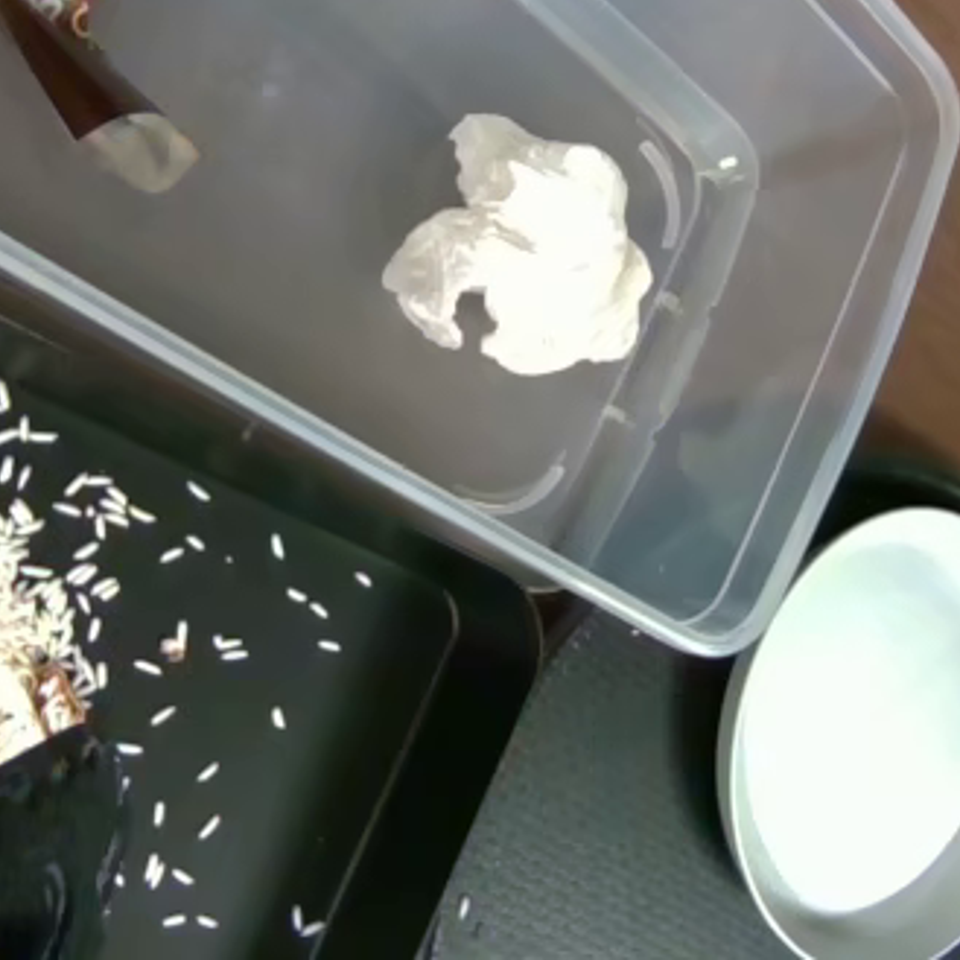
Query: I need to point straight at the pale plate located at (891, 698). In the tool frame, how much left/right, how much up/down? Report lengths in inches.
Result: To line the gripper up with the pale plate located at (891, 698) in its own frame, it should move 5.0 inches right and 8.1 inches down.
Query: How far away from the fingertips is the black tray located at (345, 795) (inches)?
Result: The black tray located at (345, 795) is 8.6 inches away.
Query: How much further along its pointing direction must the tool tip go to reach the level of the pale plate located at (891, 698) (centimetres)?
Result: Still 24.2 centimetres.
